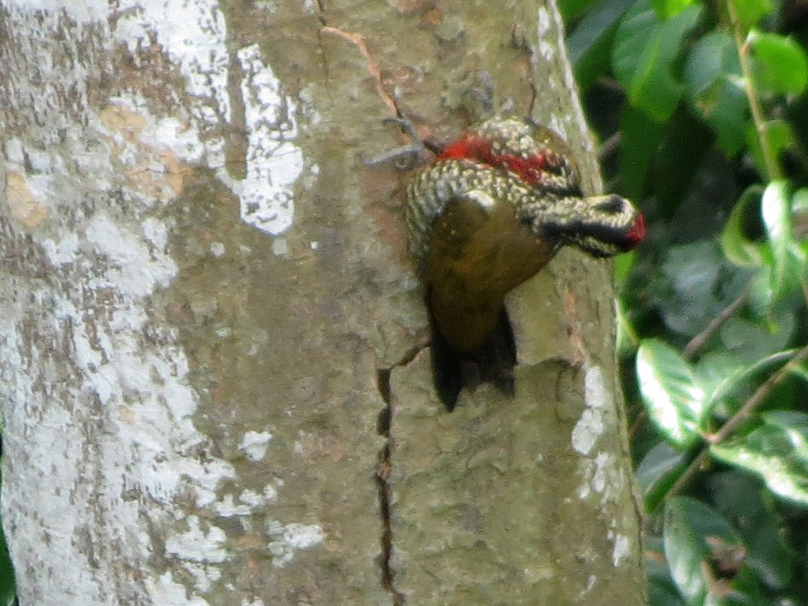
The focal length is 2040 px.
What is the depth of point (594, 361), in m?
1.331
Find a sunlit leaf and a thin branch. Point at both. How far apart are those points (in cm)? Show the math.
Sunlit leaf: pixel (801, 473), depth ≈ 145.2 cm
Thin branch: pixel (716, 323), depth ≈ 158.2 cm
Gap in the image plane ≈ 10.8 cm
Depth gap = 158.2 − 145.2 = 13.0 cm
Straight-line distance = √(gap in the image plane² + depth gap²) = √(10.8² + 13.0²) = 16.9 cm
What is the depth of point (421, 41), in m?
1.256
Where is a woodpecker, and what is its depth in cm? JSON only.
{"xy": [499, 238], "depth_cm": 125.1}
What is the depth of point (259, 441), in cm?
124.1
